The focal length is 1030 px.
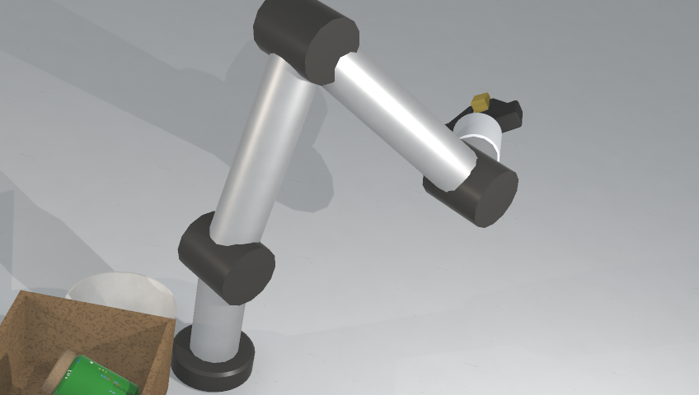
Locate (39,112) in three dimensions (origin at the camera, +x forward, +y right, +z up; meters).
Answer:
(1.910, -0.577, 0.159)

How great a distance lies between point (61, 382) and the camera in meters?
1.187

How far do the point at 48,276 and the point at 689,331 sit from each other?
102.8 cm

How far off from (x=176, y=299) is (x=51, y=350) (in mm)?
234

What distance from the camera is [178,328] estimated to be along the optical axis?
4.834 ft

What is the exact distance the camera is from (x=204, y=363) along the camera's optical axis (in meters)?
1.372

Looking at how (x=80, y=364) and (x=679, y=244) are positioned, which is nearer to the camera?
(x=80, y=364)

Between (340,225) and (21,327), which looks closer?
(21,327)

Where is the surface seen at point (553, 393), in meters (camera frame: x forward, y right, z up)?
(1.500, 0.299, -0.288)

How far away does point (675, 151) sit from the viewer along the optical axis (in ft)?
7.383

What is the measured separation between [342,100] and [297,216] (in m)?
0.554

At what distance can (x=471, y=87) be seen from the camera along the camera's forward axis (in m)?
2.341

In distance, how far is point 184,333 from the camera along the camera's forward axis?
55.68 inches

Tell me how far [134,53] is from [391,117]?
3.532 ft

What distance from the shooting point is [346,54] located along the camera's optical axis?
120.9 centimetres

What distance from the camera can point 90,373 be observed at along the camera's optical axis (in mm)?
1197

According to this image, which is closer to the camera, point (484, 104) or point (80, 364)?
point (80, 364)
